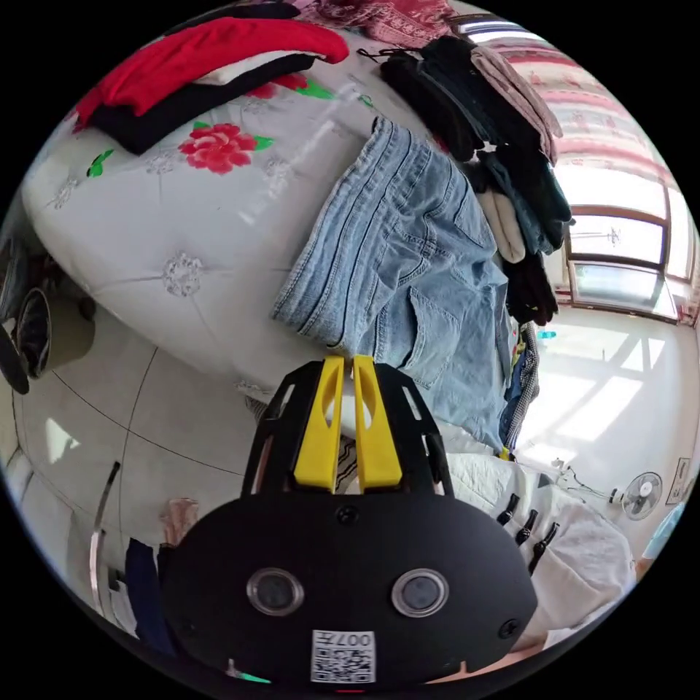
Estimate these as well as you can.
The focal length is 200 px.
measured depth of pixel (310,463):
2.5 in
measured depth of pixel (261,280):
5.9 in
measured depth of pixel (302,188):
6.3 in
